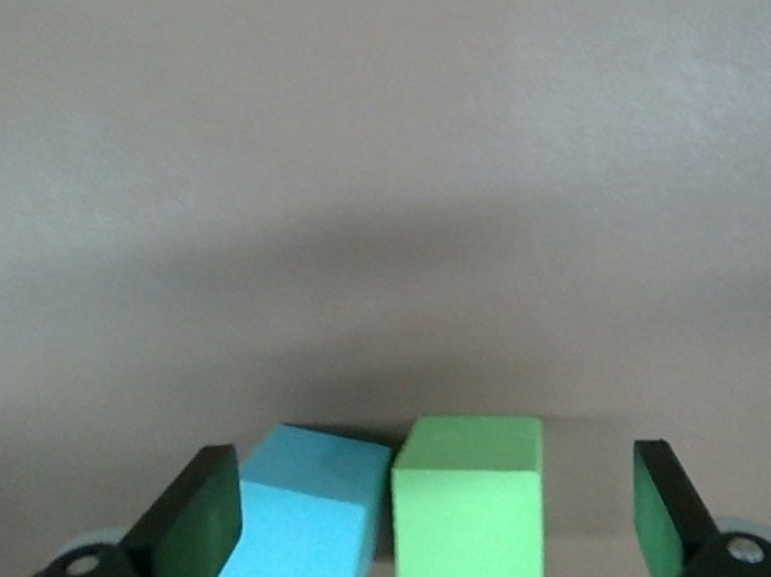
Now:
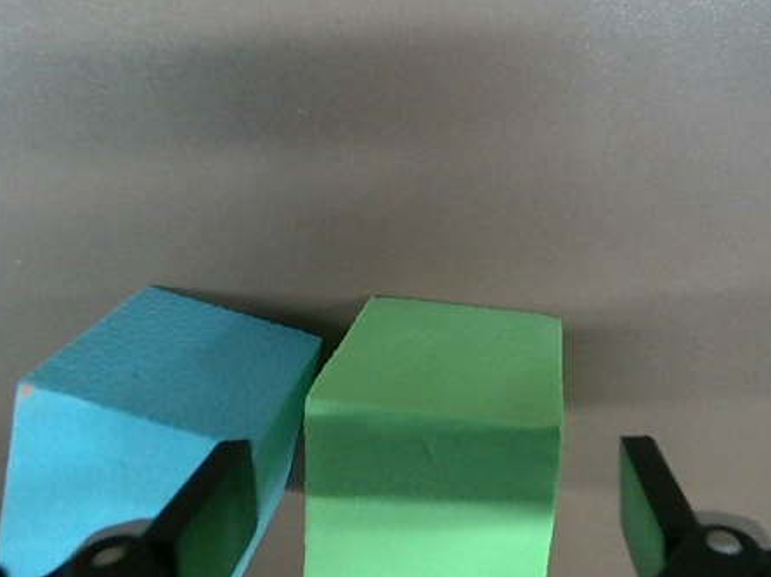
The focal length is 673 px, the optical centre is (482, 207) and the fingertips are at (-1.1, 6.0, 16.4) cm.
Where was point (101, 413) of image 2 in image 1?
[277, 491]
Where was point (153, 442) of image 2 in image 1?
[306, 507]
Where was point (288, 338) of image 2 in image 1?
[370, 449]
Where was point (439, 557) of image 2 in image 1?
[476, 564]
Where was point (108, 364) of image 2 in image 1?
[272, 466]
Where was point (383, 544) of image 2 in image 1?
[442, 559]
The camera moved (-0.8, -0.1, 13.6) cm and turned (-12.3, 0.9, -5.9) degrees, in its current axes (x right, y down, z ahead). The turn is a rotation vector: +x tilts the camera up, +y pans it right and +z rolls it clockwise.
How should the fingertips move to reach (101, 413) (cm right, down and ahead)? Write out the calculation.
Same point in image 1: (277, 491)
Lens distortion: small
Without the rotation = (277, 491) rotated by (12.3, -0.9, 5.9) degrees = (259, 313)
Shift in x = 259 − 101 = 158 px
Pixels from centre = 259 − 482 = -223 px
Depth = (focal length × move right − pixels from centre × move ahead) ÷ shift = (673 × (-0.8) − (-223) × 13.6) ÷ 158 = (-538.4 − (-3032.8)) ÷ 158 = 2494.4 ÷ 158 = 15.8 cm
Right of the camera ≈ -9.1 cm
Down from the camera ≈ 4.9 cm
Offset = (right, down, depth) − fingertips = (-9.1, 4.9, 15.8) − (-1.1, 6.0, 16.4) = (-8.0, -1.1, -0.6) cm
Is that point where the fingertips would close? no
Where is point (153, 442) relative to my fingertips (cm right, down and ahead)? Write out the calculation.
Same point in image 1: (306, 507)
Lens distortion: small
Without the rotation = (306, 507) rotated by (12.3, -0.9, 5.9) degrees = (285, 329)
Shift in x = 285 − 153 = 132 px
Pixels from centre = 285 − 482 = -197 px
Depth = (focal length × move right − pixels from centre × move ahead) ÷ shift = (673 × (-0.8) − (-197) × 13.6) ÷ 132 = (-538.4 − (-2679.2)) ÷ 132 = 2140.8 ÷ 132 = 16.2 cm
Right of the camera = (x − centre x) × depth ÷ focal length = (153 − 482) × 16.2 ÷ 673 = -7.9 cm
Down from the camera = (y − centre y) × depth ÷ focal length = (442 − 207) × 16.2 ÷ 673 = 5.7 cm
Offset = (right, down, depth) − fingertips = (-7.9, 5.7, 16.2) − (-1.1, 6.0, 16.4) = (-6.8, -0.3, -0.2) cm
Is that point where the fingertips would close? no
